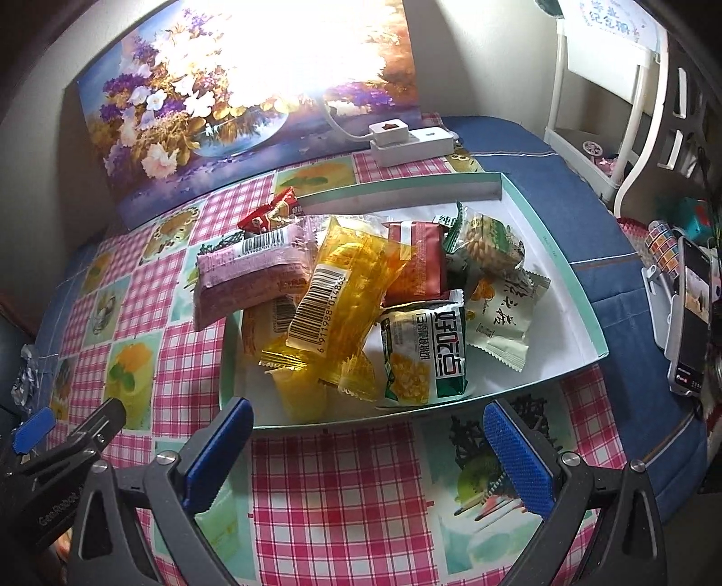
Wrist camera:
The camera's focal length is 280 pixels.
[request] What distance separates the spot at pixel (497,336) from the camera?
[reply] Approx. 18.8 cm
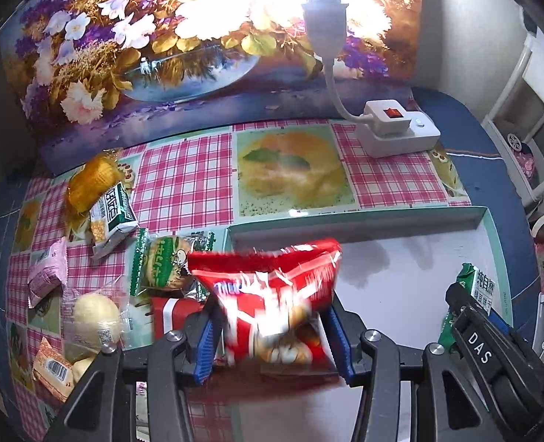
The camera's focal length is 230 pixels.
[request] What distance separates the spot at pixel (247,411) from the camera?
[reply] Approx. 13.8 cm
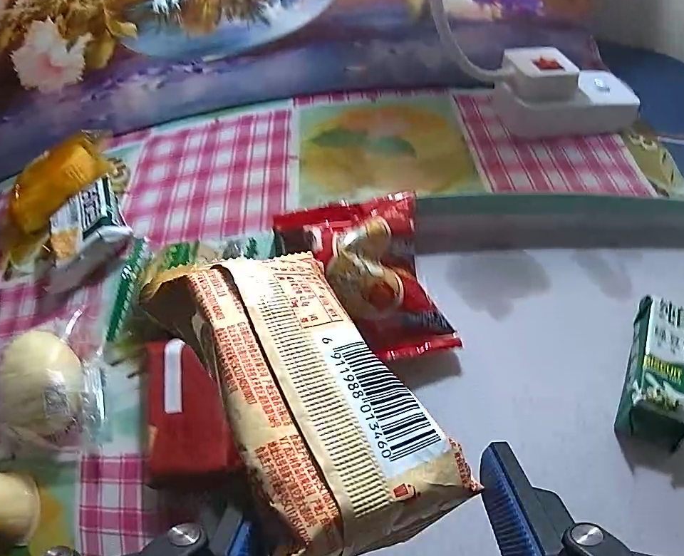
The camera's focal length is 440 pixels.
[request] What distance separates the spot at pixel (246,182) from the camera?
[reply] Approx. 28.2 cm
